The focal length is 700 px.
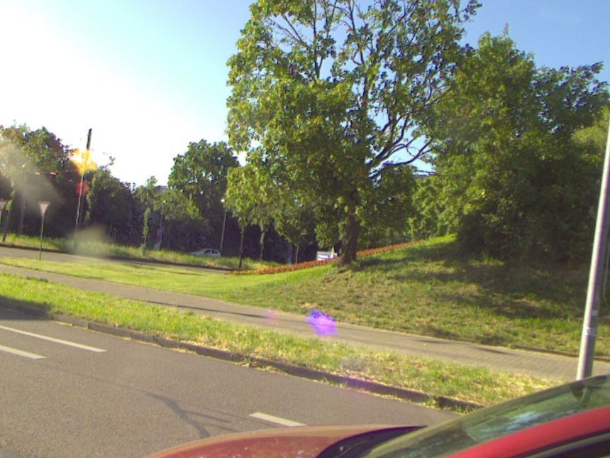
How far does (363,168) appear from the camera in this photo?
20955 mm

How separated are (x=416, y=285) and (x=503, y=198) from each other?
390 cm

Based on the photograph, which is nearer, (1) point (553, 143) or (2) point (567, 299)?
(2) point (567, 299)

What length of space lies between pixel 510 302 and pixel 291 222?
2350cm

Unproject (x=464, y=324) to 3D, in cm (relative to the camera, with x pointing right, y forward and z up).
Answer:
(379, 1812, -227)

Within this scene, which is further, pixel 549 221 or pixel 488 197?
pixel 488 197

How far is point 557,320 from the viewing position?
59.1 ft

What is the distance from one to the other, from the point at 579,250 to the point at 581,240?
0.47m

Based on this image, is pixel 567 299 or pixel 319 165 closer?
pixel 567 299

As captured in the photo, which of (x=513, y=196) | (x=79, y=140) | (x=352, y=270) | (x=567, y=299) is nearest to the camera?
(x=567, y=299)

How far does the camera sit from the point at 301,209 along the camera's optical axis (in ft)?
139

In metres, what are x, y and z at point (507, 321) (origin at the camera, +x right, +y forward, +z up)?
(4.81, 18.25, -2.19)

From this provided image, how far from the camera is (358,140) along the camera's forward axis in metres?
21.3

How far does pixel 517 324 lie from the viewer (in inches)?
707

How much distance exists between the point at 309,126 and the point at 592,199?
8.32 m

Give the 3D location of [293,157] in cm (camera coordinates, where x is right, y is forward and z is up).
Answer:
(-45, 2271, 218)

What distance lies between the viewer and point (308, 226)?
42.1 m

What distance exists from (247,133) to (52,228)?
194 feet

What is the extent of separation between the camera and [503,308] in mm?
19231

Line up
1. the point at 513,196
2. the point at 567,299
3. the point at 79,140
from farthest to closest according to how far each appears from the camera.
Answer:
the point at 79,140 > the point at 513,196 > the point at 567,299

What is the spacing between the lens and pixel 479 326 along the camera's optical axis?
707 inches

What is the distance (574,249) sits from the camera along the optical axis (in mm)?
20900

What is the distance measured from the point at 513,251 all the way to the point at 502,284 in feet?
4.55
